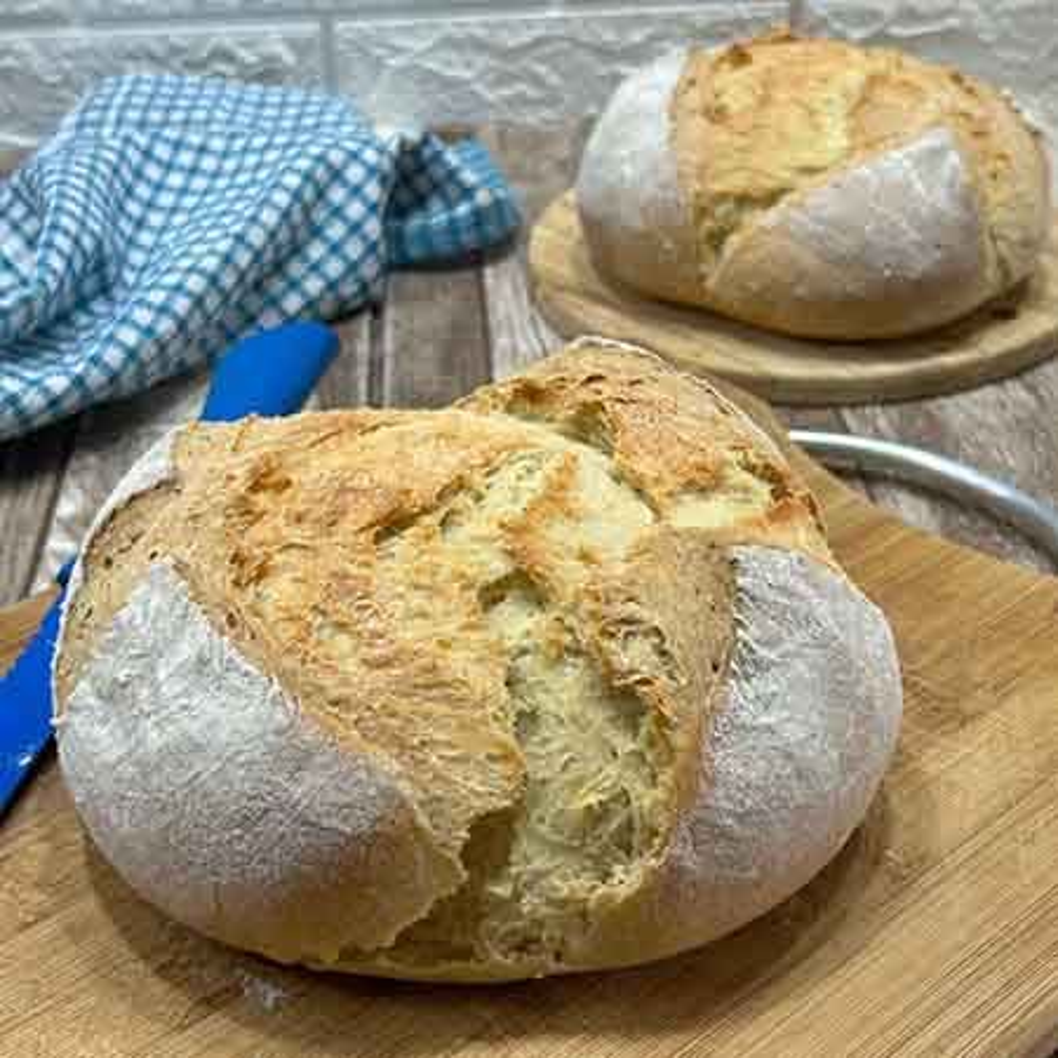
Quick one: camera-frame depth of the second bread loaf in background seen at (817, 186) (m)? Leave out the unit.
0.99
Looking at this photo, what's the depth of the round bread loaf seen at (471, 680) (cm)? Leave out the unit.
63
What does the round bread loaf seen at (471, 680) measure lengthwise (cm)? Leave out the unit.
22
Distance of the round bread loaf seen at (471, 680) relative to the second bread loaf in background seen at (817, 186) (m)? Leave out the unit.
0.43
